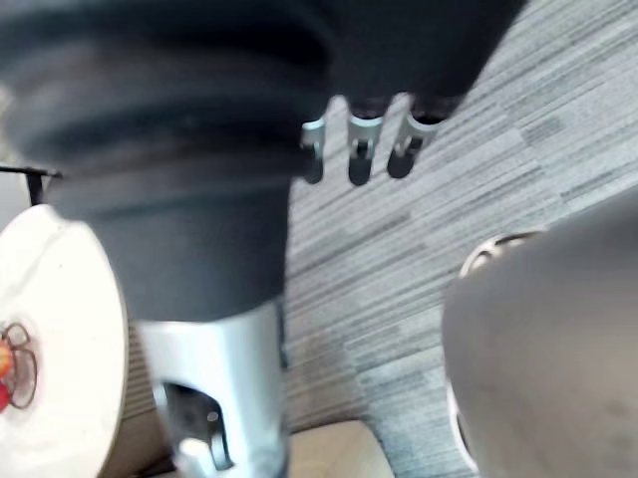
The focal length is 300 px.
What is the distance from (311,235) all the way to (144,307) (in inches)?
24.07

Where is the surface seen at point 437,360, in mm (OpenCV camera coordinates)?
(223, 197, 529)

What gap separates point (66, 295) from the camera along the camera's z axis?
57.7 cm

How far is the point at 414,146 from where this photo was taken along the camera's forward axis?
0.136 meters

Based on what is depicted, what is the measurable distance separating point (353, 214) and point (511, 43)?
424 mm

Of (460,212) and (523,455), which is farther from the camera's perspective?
(460,212)

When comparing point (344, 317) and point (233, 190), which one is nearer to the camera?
point (233, 190)

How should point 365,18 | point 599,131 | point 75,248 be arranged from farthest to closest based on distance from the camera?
point 75,248 → point 599,131 → point 365,18

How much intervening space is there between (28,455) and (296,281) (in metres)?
0.637

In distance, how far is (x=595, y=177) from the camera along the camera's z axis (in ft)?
1.524

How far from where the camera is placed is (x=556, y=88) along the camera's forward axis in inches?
19.87

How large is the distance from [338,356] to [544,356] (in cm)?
57.5

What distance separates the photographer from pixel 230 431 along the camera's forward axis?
0.070m

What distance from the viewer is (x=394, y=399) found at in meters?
0.548

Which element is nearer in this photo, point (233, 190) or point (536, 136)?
point (233, 190)

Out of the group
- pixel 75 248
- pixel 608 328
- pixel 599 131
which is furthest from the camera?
pixel 75 248

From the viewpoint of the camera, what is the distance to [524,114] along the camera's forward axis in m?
0.520

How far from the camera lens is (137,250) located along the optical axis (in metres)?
0.052

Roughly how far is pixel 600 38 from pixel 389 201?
43.8 centimetres

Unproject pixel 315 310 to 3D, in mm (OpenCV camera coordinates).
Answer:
(10, 128, 635)

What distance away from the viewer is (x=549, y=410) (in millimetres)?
54

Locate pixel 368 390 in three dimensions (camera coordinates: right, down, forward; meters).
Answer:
(0.109, 0.269, 0.569)

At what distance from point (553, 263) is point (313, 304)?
570 mm
